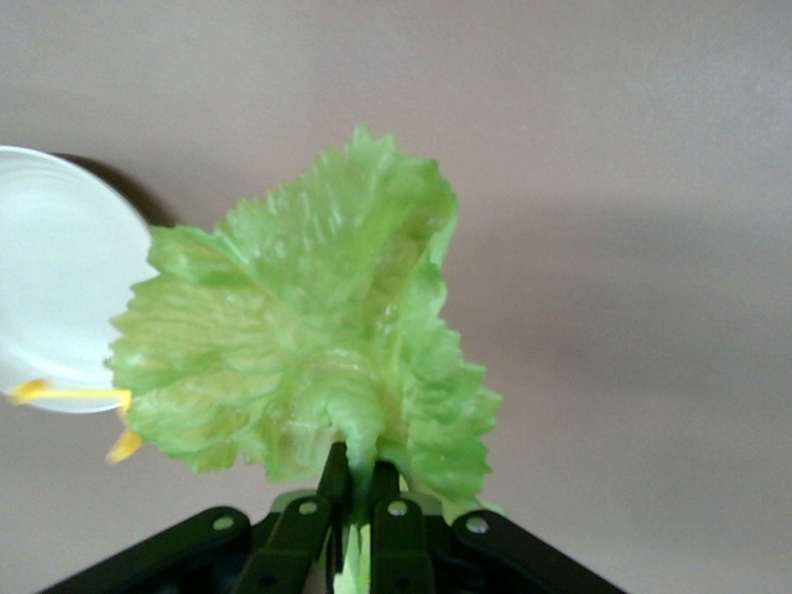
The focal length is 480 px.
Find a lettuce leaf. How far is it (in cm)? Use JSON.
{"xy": [285, 334], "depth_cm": 15.7}
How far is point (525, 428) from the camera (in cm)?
36.5
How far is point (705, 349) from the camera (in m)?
0.334
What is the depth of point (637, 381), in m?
0.346
